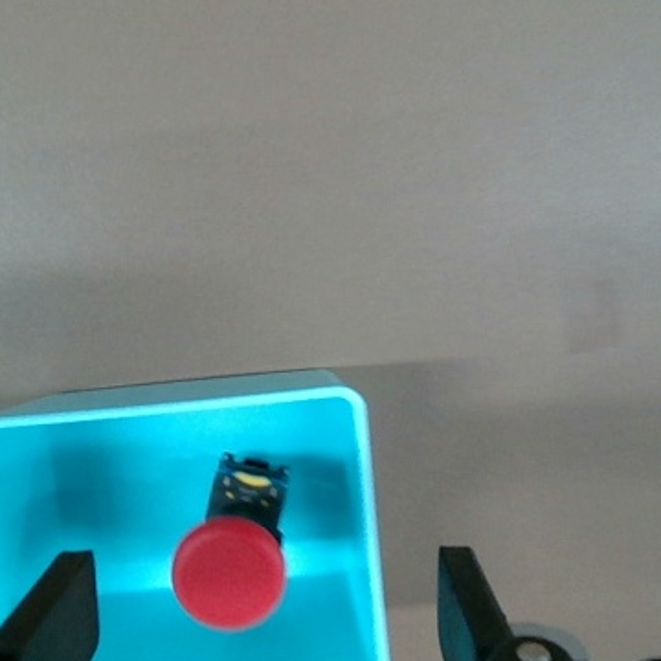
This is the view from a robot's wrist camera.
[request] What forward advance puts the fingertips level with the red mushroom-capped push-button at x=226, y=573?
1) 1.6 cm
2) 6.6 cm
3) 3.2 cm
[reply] 2
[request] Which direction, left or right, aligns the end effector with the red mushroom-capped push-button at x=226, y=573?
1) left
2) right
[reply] 1
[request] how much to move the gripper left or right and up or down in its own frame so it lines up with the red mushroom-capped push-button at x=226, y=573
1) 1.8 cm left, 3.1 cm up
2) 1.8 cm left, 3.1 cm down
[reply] 2
